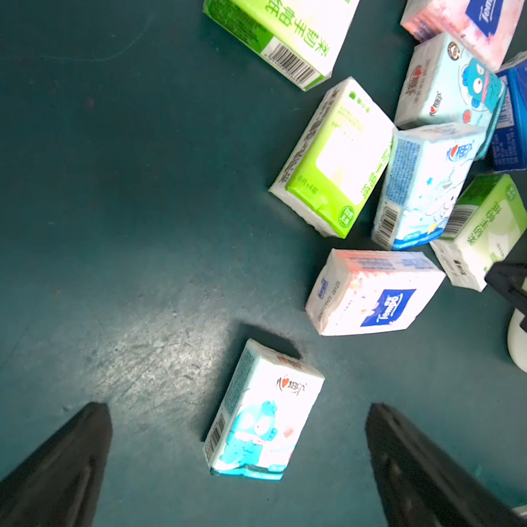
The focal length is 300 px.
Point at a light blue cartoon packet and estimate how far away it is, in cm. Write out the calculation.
Location: (275, 385)
Edge pixels: (222, 402), (299, 434)
Span in pixels = sqrt((299 - 222)**2 + (434 - 402)**2) = 83 px
Physical span ~ 5.3 cm
Distance from the camera = focal length * physical span / span in pixels = 300 * 5.3 / 83 = 19.2 cm
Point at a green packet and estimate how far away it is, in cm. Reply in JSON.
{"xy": [333, 169], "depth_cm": 16.8}
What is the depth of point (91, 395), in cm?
16.8
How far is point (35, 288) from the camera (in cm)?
15.1
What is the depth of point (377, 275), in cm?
17.3
